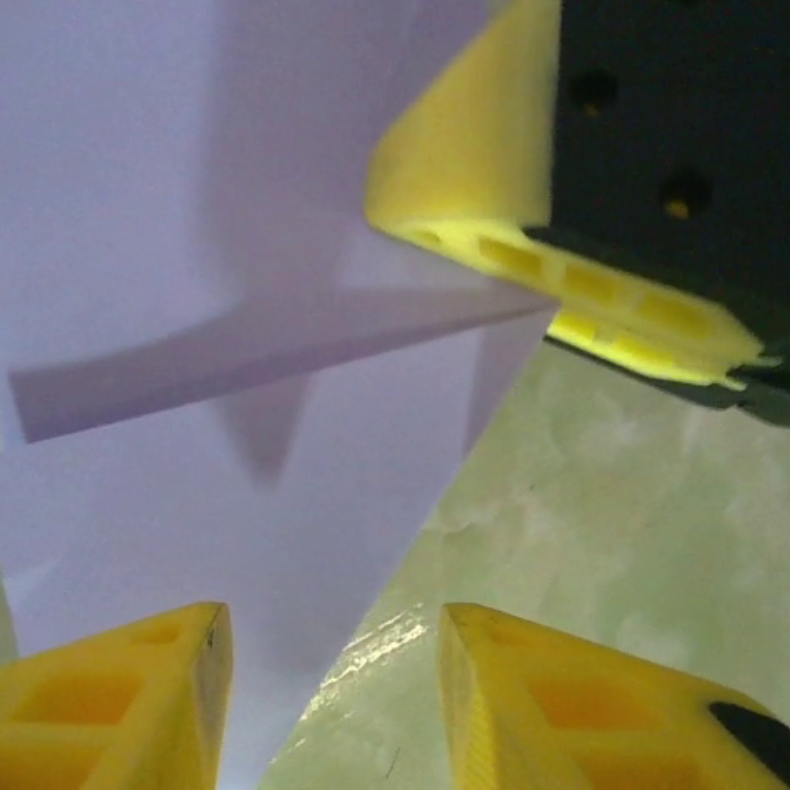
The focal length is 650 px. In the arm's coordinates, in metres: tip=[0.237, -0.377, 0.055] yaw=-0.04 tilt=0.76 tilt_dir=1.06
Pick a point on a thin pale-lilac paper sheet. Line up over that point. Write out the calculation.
Thin pale-lilac paper sheet: at (209, 492)
Where the gripper would land: (259, 566)
Error right in the picture ≈ -0.011 m
Error up in the picture ≈ 0.015 m
Picture right, in the arm's axes = (cos(yaw), sin(yaw)) = (cos(-0.04), sin(-0.04)) = (0.999, -0.040)
Picture up, in the arm's axes = (-sin(yaw), cos(yaw)) = (0.040, 0.999)
Move = error right · picture right + error up · picture up = -0.011 · (0.999, -0.040) + 0.015 · (0.040, 0.999) = (-0.010, 0.015) m
Goal = tip + move = (0.237, -0.377) + (-0.010, 0.015) = (0.227, -0.362) m
Length of the move = √((-0.010)² + 0.015²) = 0.018 m
Lined up to begin with (within 0.02 m)? 0.018 < 0.02, so yes
